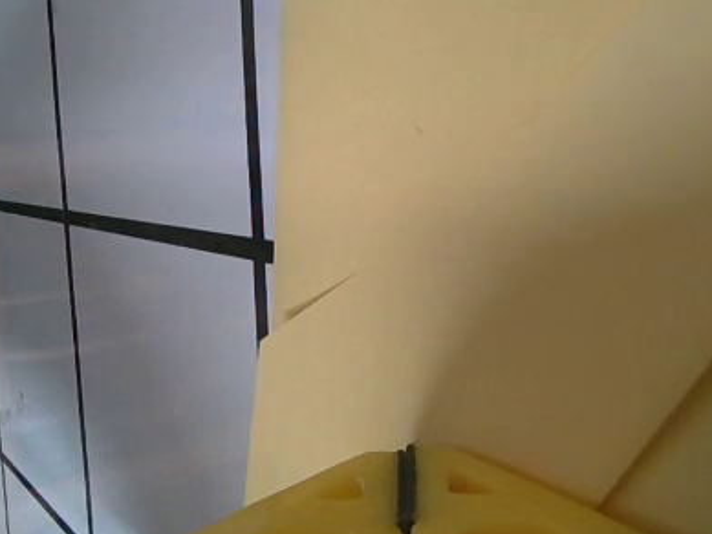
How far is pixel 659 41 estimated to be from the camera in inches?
2.51

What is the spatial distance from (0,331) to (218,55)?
0.189m

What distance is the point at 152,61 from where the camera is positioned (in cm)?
14.8

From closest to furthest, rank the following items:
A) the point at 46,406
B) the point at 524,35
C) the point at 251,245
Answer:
the point at 524,35, the point at 251,245, the point at 46,406

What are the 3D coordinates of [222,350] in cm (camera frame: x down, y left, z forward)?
(1.6, 2.5, 14.0)

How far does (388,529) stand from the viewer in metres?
0.071

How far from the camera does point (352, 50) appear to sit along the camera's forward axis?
0.317 feet

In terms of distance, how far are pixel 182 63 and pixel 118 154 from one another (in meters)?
0.039

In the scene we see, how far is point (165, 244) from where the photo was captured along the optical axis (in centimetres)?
15.4

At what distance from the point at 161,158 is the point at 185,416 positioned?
0.055 m

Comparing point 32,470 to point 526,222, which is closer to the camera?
point 526,222

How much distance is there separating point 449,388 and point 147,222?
9.3 cm

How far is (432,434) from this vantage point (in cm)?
9.5

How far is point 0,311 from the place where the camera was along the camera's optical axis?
26.9 centimetres

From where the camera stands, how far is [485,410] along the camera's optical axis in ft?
0.285

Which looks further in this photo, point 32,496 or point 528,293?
point 32,496

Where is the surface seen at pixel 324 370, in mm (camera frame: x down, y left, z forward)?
(16, 5, 112)

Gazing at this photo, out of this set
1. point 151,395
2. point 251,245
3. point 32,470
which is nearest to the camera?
point 251,245

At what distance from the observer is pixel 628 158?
0.068 m

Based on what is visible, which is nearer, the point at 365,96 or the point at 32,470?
the point at 365,96

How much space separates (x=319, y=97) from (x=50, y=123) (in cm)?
12.8

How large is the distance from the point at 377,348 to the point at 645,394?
0.040 metres

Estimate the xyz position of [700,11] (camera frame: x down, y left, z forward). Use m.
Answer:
(-0.022, -0.030, 0.061)
